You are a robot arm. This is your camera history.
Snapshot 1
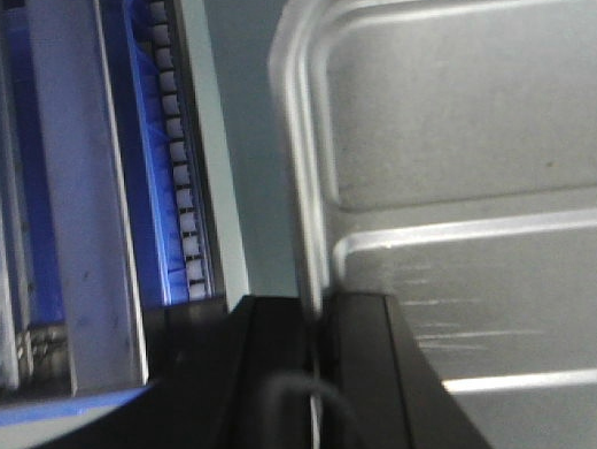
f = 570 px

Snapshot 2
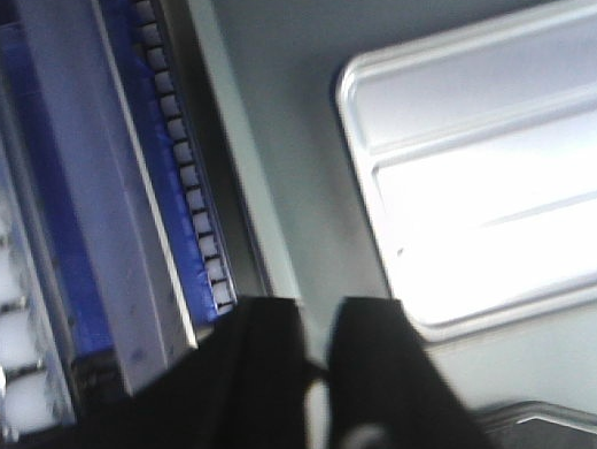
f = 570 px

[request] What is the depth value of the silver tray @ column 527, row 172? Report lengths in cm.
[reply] 28.0 cm.
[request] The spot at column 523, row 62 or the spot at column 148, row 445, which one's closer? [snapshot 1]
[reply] That's the spot at column 148, row 445.
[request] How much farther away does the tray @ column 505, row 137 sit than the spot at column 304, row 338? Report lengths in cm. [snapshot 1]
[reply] by 2.5 cm
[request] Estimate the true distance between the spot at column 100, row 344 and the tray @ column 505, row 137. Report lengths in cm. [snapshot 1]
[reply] Straight line: 21.2 cm.
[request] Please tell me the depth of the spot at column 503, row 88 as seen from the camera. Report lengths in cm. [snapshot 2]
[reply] Somewhere near 28.1 cm.
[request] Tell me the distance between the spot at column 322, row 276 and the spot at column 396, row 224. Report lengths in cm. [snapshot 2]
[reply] My estimate is 4.4 cm.
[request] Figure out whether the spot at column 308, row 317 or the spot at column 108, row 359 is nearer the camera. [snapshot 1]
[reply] The spot at column 308, row 317, I think.
